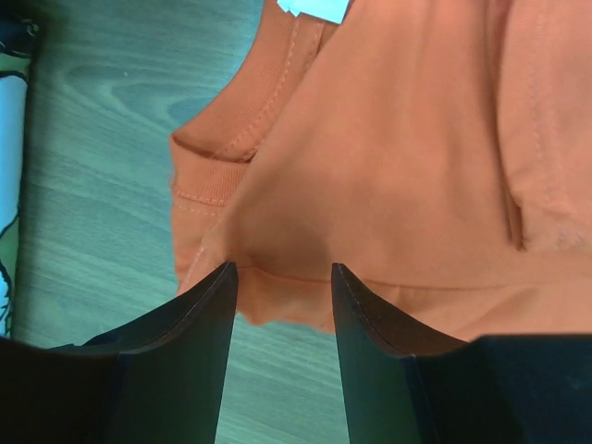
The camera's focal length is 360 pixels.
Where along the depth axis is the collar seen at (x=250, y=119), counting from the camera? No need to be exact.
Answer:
15 centimetres
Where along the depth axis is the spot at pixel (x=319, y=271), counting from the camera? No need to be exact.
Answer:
17 centimetres
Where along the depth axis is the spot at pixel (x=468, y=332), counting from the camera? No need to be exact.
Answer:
16 centimetres
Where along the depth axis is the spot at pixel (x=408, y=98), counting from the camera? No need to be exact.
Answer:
14 centimetres
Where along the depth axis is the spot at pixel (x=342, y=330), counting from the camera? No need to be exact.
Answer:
11 centimetres
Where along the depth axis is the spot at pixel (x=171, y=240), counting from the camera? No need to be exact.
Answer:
19 centimetres
